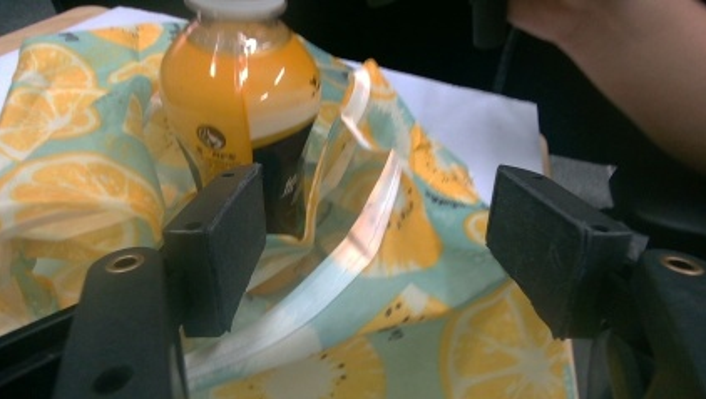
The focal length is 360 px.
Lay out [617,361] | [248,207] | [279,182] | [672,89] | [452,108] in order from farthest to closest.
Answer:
[452,108] > [672,89] > [279,182] > [248,207] > [617,361]

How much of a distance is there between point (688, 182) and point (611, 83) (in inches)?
4.78

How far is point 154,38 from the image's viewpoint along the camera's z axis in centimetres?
22.0

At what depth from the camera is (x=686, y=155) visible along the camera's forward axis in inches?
12.02

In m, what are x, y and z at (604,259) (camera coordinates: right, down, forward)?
(0.050, 0.012, 0.071)

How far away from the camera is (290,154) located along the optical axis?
0.461 ft

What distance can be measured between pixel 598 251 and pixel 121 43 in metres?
0.250

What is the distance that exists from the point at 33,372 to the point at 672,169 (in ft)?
1.422

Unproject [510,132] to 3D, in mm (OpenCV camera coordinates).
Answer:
(159, -67, 365)

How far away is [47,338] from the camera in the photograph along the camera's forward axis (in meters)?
0.064

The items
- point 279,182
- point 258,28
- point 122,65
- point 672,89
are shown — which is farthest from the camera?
point 672,89

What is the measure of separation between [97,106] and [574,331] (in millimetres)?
211

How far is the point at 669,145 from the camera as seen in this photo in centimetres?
30.6

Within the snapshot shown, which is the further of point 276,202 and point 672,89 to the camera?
point 672,89

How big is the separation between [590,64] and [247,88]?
0.276 metres

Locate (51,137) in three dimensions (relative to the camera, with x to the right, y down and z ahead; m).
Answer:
(-0.126, -0.026, 0.151)

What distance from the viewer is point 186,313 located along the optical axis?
2.93 inches

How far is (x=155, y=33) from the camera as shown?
0.223 meters

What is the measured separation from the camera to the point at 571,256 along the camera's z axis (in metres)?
0.074

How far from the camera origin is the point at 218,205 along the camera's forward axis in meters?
0.081

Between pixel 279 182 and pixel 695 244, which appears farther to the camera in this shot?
pixel 695 244

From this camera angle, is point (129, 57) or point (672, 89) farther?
point (672, 89)

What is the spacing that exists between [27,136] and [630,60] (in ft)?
1.196
